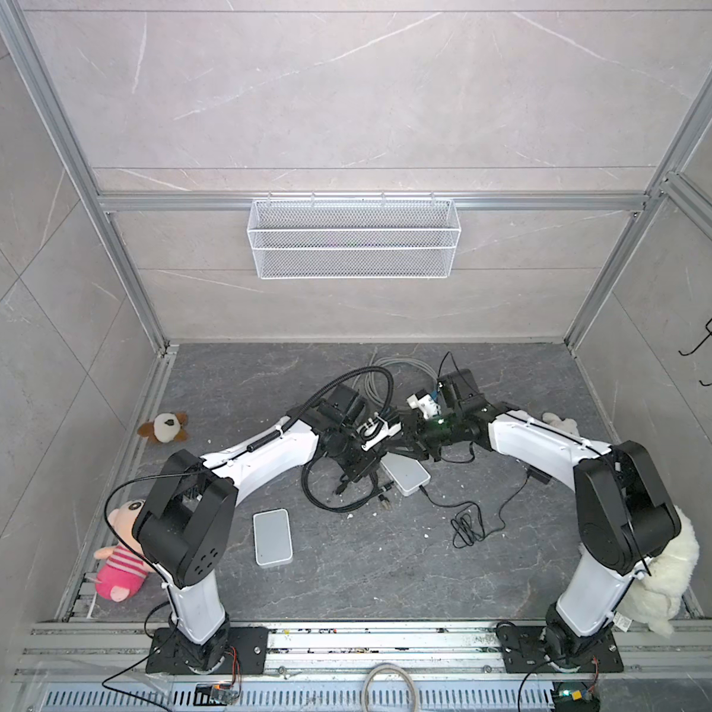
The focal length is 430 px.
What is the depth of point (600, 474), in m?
0.492
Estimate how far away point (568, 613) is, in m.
0.642
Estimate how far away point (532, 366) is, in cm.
118.3
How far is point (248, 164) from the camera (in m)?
0.894
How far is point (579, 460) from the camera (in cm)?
52.5
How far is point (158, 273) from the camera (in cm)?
110.3
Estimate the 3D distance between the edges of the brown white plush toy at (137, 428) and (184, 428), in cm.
10.2
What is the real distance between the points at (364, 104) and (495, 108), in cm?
24.9
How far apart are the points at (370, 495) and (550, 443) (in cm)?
44.8
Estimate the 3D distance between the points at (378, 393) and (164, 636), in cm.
67.9
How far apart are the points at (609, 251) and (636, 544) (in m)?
0.823
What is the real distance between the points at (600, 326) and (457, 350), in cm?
39.1
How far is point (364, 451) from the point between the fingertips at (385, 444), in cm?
10.2
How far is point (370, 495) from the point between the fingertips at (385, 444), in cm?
12.6
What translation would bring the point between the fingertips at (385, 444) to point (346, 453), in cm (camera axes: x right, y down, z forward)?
-8.0, -0.4, -12.4
